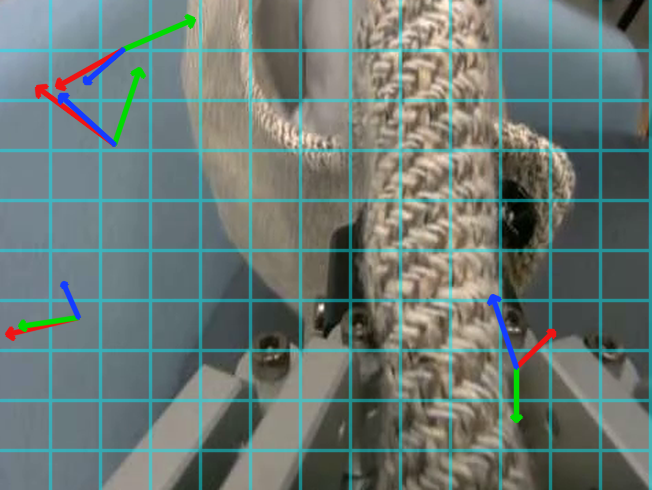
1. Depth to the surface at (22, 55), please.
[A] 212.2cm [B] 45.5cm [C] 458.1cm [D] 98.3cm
B
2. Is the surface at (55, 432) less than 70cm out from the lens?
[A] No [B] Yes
B
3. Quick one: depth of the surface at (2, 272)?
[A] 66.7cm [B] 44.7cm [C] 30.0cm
B
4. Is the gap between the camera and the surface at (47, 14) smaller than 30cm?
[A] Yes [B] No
B
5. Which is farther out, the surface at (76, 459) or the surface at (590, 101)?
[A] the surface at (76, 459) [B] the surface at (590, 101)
B
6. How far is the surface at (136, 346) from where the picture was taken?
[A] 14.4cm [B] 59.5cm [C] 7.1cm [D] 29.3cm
B
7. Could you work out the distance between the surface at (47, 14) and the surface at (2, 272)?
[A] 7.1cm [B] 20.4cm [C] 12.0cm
B
